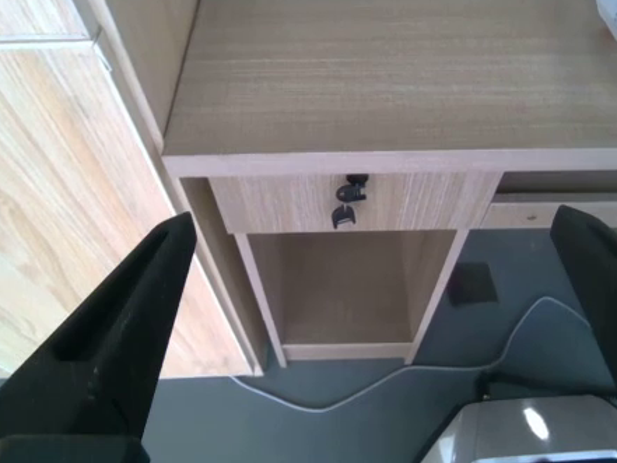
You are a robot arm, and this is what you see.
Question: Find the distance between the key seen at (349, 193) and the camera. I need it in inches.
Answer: 17.6 inches

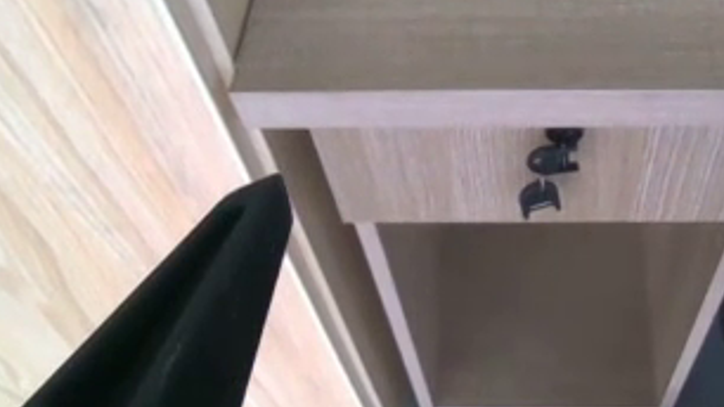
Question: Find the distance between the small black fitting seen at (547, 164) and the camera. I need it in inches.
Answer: 17.0 inches

